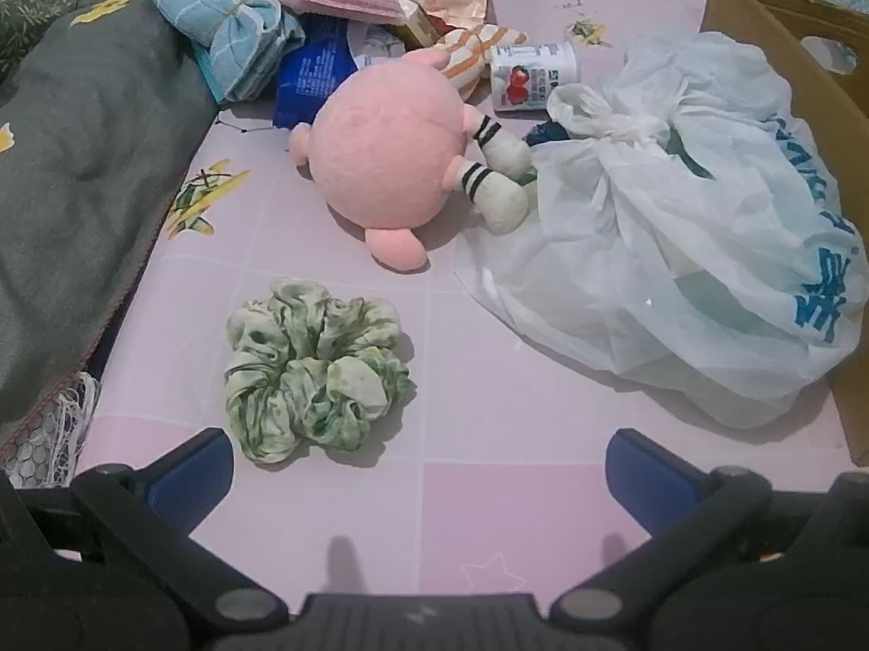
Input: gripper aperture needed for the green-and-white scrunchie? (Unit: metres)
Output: The true width of the green-and-white scrunchie is 0.076 meters.
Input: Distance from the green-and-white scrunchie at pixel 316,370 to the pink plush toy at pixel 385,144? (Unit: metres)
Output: From the pink plush toy at pixel 385,144 to the green-and-white scrunchie at pixel 316,370 it is 0.124 meters.
